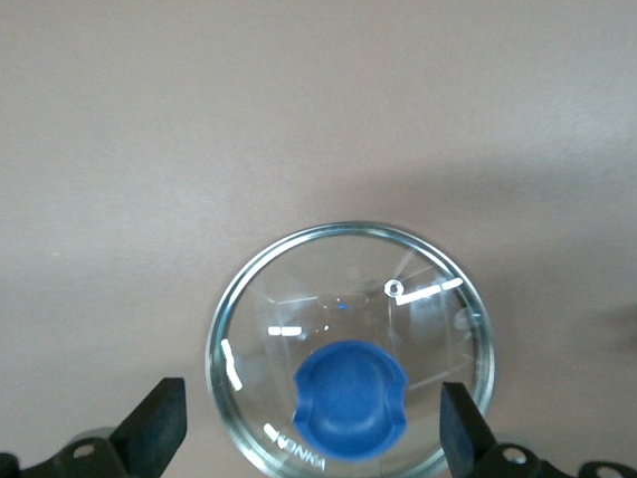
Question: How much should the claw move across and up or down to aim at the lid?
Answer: 1.0 cm to the right; 0.0 cm up

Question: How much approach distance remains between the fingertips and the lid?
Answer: roughly 10.0 cm

